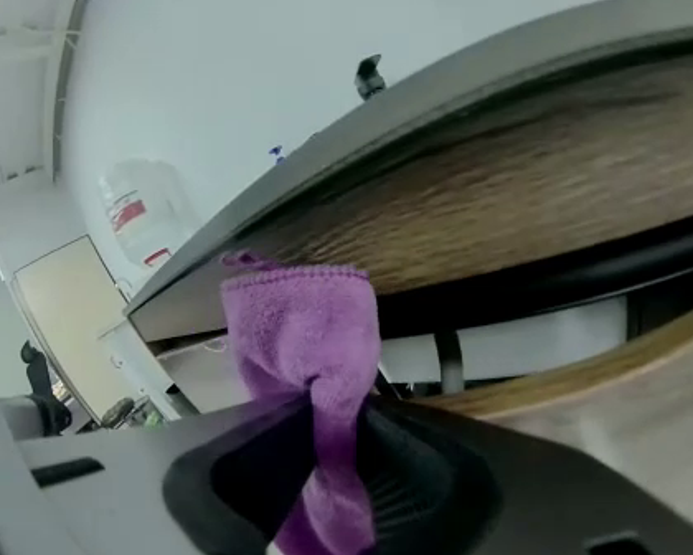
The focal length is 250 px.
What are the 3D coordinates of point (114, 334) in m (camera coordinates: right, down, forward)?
(-1.361, 0.347, 1.114)

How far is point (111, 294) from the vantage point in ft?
6.737

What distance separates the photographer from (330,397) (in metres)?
0.089

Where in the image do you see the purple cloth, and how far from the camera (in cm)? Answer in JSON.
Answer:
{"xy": [306, 360], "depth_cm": 9.4}

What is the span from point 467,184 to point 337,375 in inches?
3.24

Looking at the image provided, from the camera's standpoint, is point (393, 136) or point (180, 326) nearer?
point (393, 136)

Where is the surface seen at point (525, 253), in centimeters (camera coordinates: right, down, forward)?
(6.4, -0.8, 7.9)

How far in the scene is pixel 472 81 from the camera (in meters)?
0.056

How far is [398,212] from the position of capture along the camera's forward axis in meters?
0.091

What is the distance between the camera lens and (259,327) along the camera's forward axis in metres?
0.099

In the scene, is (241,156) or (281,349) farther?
(241,156)

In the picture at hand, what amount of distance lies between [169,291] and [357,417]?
0.212 meters

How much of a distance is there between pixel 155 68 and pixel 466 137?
1.201 meters

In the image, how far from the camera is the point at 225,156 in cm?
68.5

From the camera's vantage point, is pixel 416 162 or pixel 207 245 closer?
pixel 416 162

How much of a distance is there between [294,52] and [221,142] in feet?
1.172

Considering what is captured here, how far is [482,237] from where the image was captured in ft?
0.271

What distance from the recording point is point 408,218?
9.1 cm
